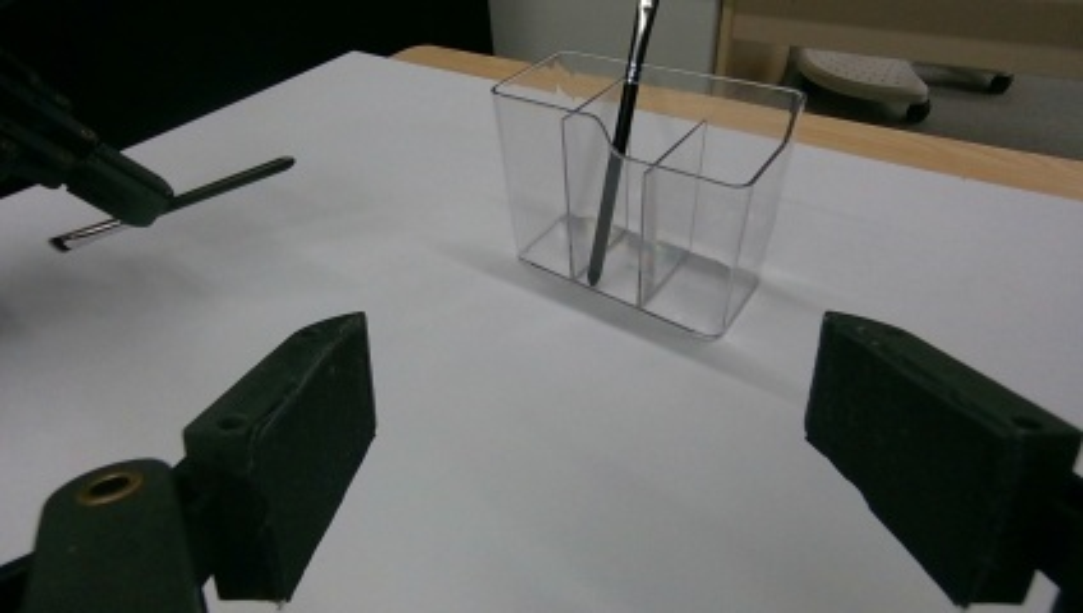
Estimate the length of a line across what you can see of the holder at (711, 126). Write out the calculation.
Physical span: about 11.3 cm
Edge pixels: (599, 291), (655, 68)
Span in pixels = sqrt((655 - 599)^2 + (291 - 68)^2) = 230 px
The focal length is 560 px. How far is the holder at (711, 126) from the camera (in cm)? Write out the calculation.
Distance from the camera = focal length * physical span / span in pixels = 560 * 11.3 / 230 = 27.5 cm
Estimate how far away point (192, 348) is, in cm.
29.4
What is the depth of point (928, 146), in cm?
41.4
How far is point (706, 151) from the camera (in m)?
0.272
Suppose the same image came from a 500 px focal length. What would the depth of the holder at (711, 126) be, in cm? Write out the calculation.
Distance from the camera = focal length * physical span / span in pixels = 500 * 11.3 / 230 = 24.6 cm
